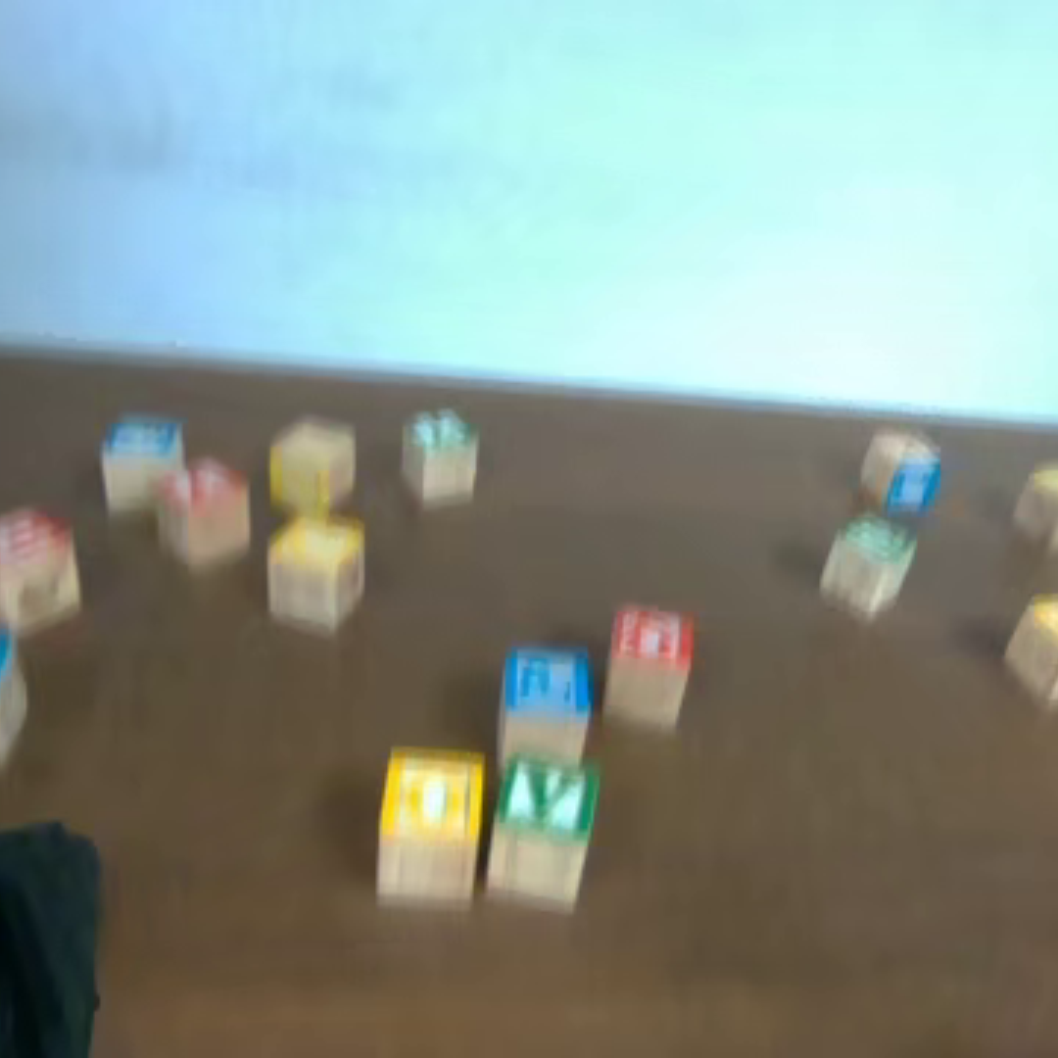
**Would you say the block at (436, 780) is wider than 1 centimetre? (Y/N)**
Y

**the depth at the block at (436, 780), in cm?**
30.1

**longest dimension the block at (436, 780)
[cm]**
4.6

